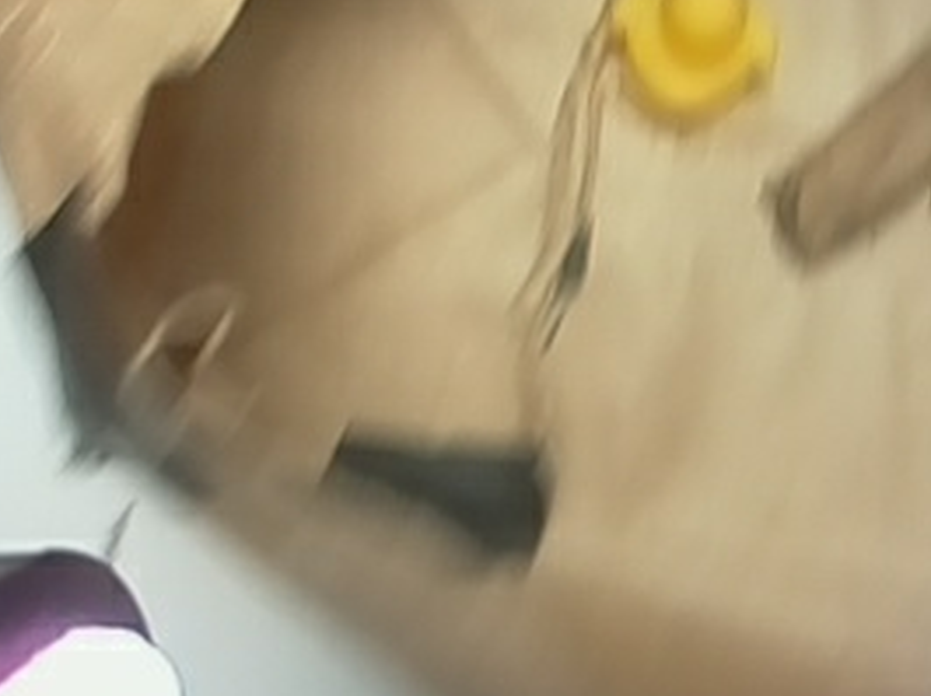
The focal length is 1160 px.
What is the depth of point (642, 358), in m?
0.25
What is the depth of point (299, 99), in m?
0.26
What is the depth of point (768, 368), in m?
0.25
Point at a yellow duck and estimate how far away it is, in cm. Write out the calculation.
Pixel: (698, 43)
Opposite edges: (628, 70), (760, 4)
Apparent size = sqrt((760 - 628)^2 + (70 - 4)^2) = 148 px
Actual size: about 3.1 cm
Depth = focal length * actual size / apparent size = 1160 * 3.1 / 148 = 24.3 cm
